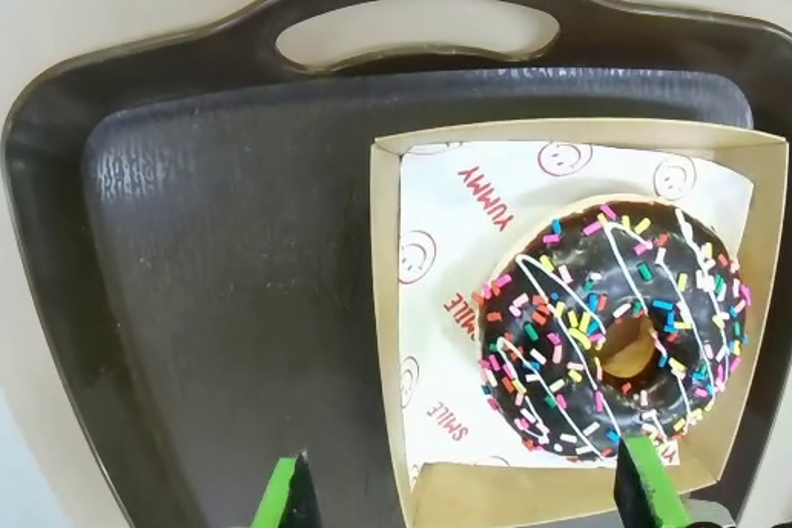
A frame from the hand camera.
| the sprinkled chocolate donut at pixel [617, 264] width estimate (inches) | 3.6 |
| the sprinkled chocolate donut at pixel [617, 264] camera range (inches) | 6.3 |
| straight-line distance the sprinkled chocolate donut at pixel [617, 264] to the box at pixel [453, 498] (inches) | 4.4 |
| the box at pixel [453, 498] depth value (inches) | 8.1 |
